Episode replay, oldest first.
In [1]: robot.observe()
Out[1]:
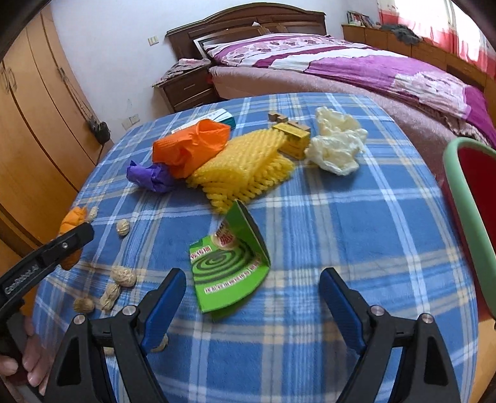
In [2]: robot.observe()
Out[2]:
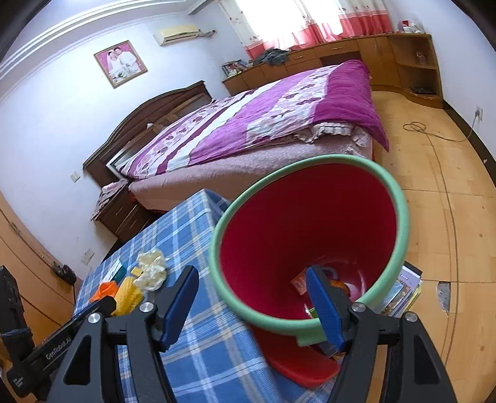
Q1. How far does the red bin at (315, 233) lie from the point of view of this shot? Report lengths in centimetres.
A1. 36.9

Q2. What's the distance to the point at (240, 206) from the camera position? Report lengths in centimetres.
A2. 30.3

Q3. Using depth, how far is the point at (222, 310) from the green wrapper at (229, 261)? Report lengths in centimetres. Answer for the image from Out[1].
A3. 3.5

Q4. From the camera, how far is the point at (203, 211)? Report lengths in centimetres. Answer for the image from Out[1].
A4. 17.6

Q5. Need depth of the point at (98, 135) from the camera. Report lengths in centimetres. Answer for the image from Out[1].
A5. 112.0

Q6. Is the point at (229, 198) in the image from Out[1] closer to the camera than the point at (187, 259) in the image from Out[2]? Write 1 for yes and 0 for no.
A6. 1

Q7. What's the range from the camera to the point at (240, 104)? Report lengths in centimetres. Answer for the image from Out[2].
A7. 162.5

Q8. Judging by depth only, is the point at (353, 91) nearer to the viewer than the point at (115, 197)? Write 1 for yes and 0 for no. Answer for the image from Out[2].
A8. 1

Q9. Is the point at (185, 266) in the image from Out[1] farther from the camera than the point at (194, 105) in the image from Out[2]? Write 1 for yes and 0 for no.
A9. 0

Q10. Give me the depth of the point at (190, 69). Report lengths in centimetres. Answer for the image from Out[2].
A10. 250.5

